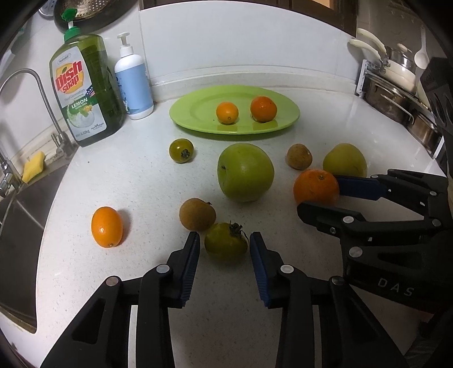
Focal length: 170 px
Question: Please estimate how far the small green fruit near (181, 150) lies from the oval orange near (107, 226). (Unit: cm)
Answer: About 10.9 cm

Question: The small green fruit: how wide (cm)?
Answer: About 2.8 cm

